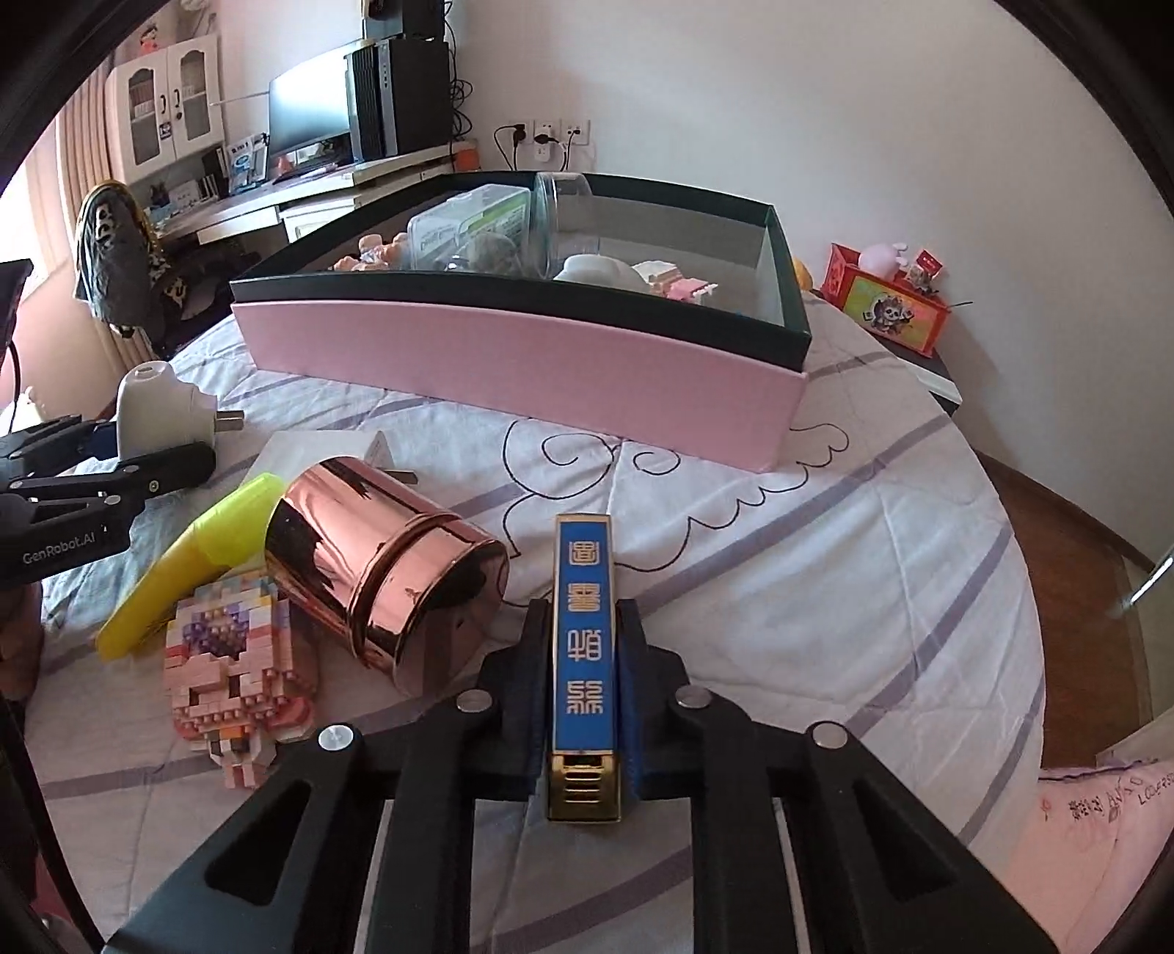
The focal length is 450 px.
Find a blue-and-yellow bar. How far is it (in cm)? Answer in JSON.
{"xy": [585, 759], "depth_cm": 8.0}
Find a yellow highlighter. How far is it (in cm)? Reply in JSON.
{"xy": [226, 534], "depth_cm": 10.0}
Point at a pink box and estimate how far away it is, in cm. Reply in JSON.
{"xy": [650, 389], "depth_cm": 15.1}
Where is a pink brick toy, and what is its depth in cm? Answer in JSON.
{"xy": [238, 674], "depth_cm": 8.4}
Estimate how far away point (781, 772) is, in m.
0.063
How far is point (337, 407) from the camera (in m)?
0.181
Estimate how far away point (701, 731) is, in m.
0.069
